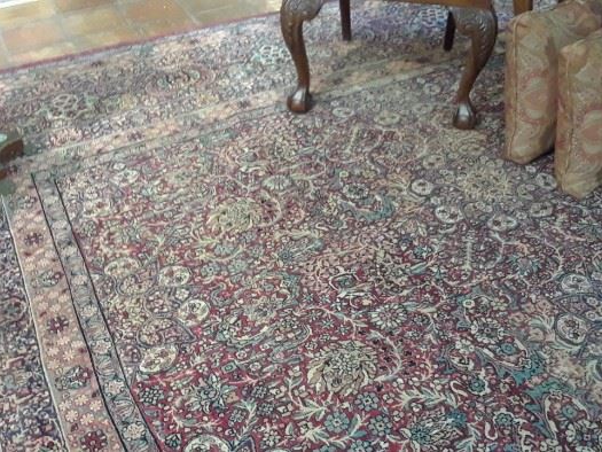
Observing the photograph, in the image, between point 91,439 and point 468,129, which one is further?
point 468,129

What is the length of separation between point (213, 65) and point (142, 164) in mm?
655

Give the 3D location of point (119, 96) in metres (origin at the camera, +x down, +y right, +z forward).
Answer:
(-0.46, -0.64, 2.42)

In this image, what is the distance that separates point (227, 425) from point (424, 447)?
0.39 m

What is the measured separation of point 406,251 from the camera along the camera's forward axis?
5.66ft

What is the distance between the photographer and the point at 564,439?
1.29 metres

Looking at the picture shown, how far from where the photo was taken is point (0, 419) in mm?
1386

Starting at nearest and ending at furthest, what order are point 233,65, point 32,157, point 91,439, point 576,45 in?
1. point 91,439
2. point 576,45
3. point 32,157
4. point 233,65

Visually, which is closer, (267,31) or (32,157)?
(32,157)

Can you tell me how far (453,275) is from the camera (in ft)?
5.41

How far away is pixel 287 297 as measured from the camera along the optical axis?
1622mm

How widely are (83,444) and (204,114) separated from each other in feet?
4.15

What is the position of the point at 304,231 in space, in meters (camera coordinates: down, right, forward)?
(0.01, 0.01, 1.81)

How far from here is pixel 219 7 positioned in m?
3.04

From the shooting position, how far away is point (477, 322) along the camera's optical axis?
153 cm

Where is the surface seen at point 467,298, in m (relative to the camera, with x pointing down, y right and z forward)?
(0.17, 0.39, 1.59)

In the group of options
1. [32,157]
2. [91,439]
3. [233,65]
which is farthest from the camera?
[233,65]

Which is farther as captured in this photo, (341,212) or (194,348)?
(341,212)

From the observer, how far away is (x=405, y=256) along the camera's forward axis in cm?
171

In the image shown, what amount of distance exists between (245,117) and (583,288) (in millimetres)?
1200

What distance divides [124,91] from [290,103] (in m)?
0.63

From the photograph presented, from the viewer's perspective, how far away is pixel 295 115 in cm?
227

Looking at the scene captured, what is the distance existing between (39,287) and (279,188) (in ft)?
2.27
